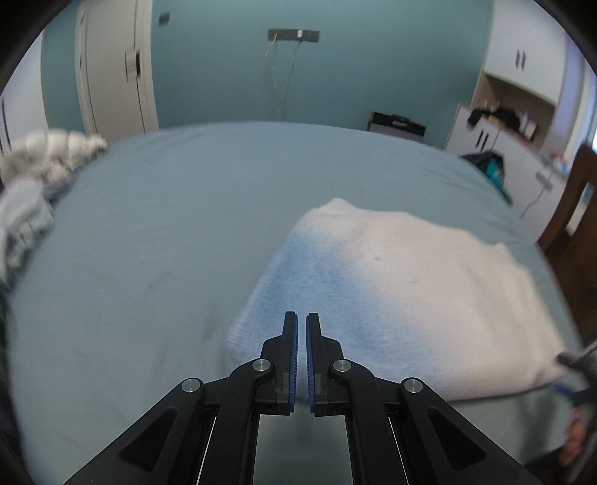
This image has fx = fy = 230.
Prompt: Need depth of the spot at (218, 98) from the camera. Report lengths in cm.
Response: The camera is 127.0 cm from the spot at (218, 98).

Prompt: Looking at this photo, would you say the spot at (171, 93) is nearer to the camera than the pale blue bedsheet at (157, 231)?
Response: No

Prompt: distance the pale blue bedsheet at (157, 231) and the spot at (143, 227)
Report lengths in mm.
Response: Somewhere around 44 mm.

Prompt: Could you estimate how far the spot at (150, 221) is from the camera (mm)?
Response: Roughly 370 mm.

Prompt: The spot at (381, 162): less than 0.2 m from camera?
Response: No

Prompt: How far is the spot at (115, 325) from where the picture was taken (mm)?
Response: The camera is 233 mm from the spot at (115, 325).

